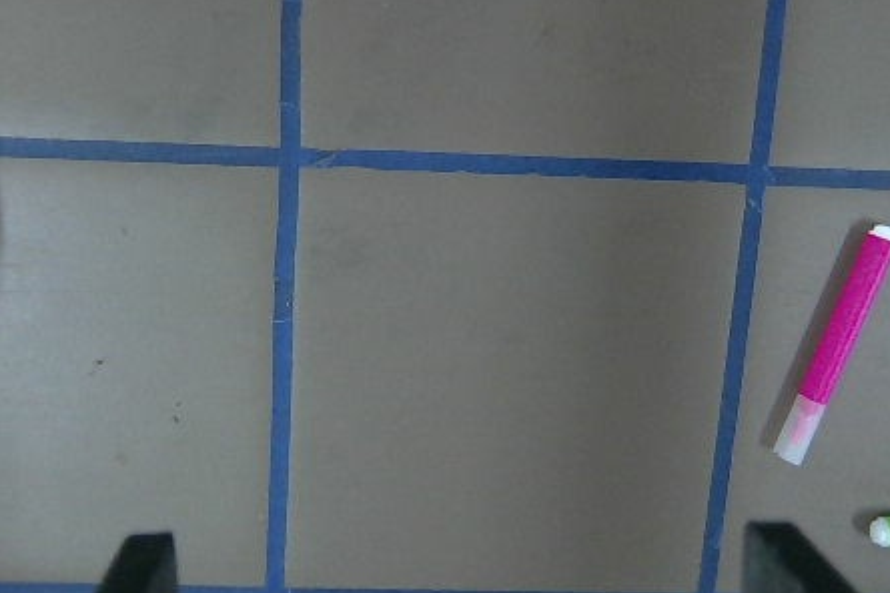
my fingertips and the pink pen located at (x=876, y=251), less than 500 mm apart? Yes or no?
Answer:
Yes
